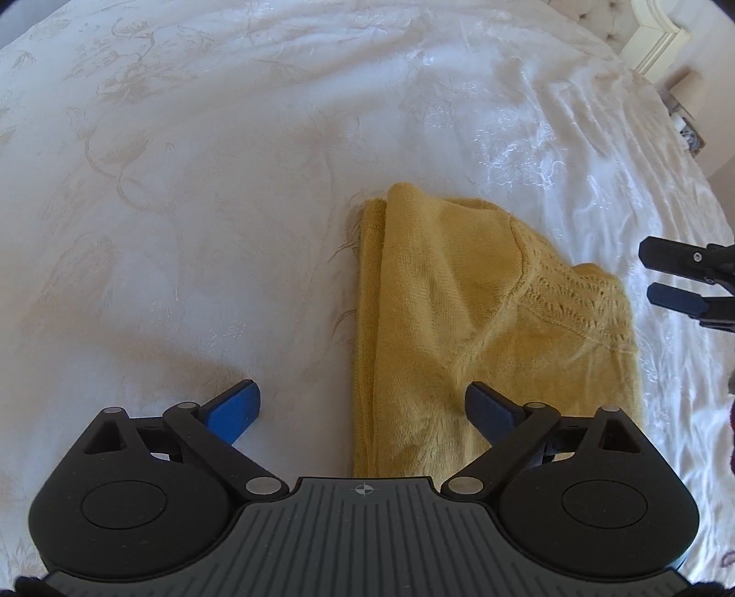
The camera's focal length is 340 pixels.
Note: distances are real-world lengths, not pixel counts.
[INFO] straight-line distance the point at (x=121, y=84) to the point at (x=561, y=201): 38.6 cm
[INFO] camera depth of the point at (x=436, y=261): 17.7 cm
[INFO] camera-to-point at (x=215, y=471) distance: 6.3 cm
